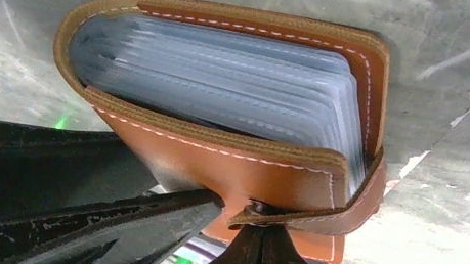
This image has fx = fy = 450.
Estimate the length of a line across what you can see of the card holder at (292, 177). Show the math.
True span ≈ 7.5 cm
Edge pixels: (76, 92), (382, 152)
Span in pixels = √((382 − 76)² + (152 − 92)²) = 312 px
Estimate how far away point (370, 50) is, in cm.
8.6
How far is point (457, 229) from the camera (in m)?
0.17
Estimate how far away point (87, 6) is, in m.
0.10
